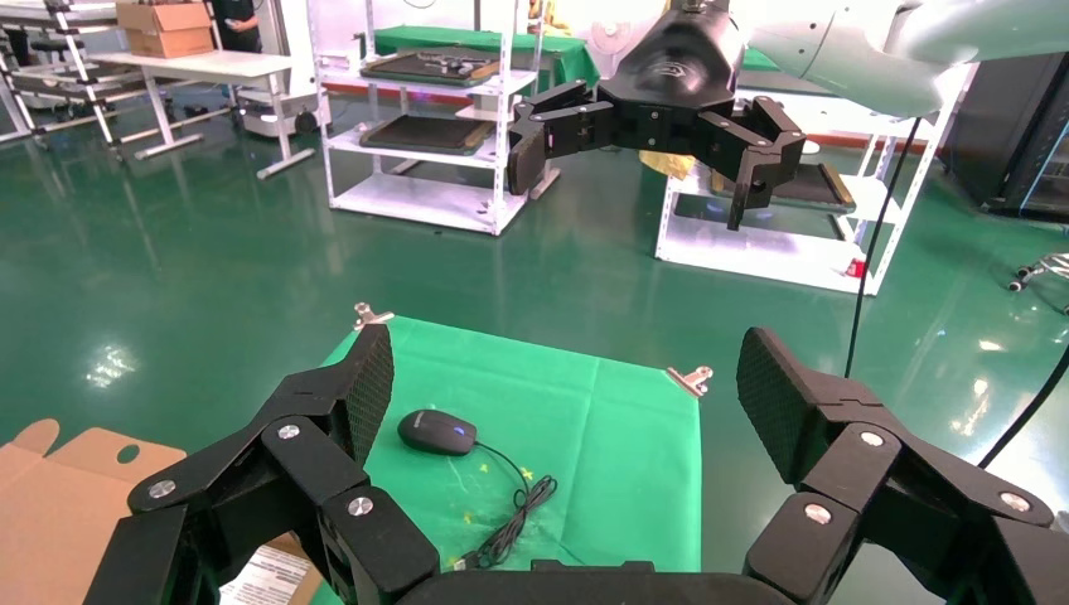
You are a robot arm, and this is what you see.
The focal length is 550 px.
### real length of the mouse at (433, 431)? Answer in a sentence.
Measured along its longest side, the mouse at (433, 431) is about 9.7 cm.

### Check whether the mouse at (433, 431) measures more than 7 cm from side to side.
nope

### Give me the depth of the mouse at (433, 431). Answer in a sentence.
The mouse at (433, 431) appears at a camera distance of 68.8 cm.

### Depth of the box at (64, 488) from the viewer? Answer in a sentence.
From the lens, the box at (64, 488) is about 62.7 cm away.

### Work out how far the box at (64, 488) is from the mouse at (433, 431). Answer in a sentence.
A straight line from the box at (64, 488) to the mouse at (433, 431) would be 42.2 cm long.

